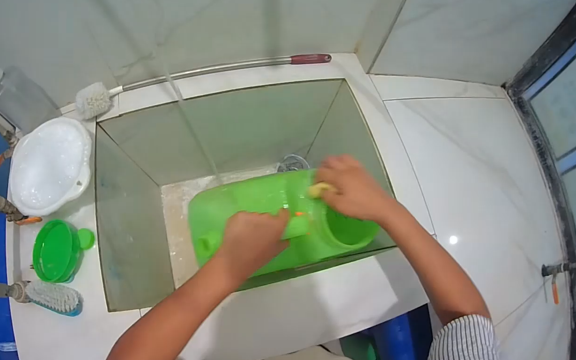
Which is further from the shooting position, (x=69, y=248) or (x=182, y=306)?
(x=69, y=248)

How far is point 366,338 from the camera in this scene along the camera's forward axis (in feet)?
3.130

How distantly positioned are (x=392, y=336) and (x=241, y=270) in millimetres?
652

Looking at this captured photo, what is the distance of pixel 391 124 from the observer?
0.627 metres

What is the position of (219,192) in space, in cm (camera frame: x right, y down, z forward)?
(-11.2, 2.0, 46.1)

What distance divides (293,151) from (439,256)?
0.650 m

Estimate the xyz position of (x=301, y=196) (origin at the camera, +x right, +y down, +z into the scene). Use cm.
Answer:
(2.3, 2.7, 48.6)

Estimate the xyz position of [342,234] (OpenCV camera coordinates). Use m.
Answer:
(0.118, 0.113, 0.601)

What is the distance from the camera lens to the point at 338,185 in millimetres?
421

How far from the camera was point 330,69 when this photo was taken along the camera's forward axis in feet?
2.129

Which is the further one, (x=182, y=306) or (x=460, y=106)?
(x=460, y=106)

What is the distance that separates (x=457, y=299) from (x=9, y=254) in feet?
2.675

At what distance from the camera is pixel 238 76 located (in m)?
0.601

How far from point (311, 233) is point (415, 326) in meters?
0.529

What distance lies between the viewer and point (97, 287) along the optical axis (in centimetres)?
40.7

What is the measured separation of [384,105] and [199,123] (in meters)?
0.453

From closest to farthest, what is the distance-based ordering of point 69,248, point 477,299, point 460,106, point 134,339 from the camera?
point 134,339 → point 477,299 → point 69,248 → point 460,106

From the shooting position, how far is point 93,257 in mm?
424

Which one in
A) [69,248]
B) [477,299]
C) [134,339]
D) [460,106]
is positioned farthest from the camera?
[460,106]

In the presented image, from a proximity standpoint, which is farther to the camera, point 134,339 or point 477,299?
point 477,299

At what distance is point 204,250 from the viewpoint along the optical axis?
395 mm

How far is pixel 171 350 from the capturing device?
0.281 meters

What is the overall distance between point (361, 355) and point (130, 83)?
44.97 inches
